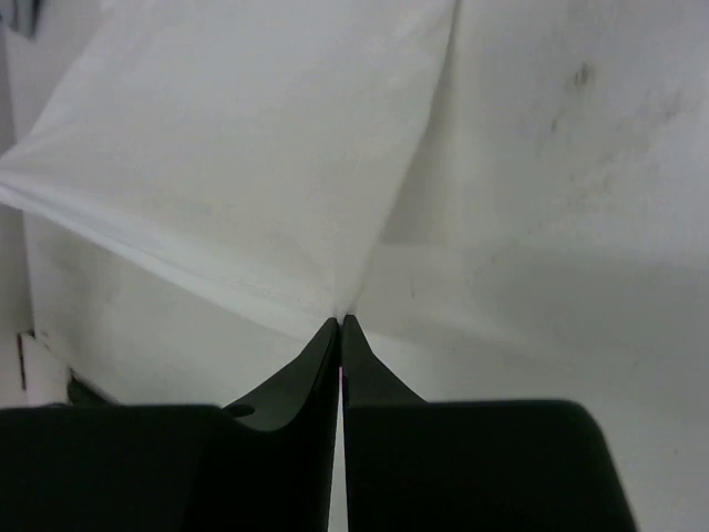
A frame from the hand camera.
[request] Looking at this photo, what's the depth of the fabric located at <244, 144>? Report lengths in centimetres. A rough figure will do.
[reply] 29 cm
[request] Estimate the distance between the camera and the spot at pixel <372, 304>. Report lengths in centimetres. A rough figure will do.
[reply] 24 cm
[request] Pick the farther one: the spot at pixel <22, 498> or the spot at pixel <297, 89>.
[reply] the spot at pixel <297, 89>
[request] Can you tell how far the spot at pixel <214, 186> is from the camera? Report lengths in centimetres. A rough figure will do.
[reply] 31 cm
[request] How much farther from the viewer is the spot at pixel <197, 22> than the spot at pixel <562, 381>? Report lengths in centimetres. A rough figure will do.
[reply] 13 cm
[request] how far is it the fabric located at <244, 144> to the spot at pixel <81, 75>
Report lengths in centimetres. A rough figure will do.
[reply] 27 cm
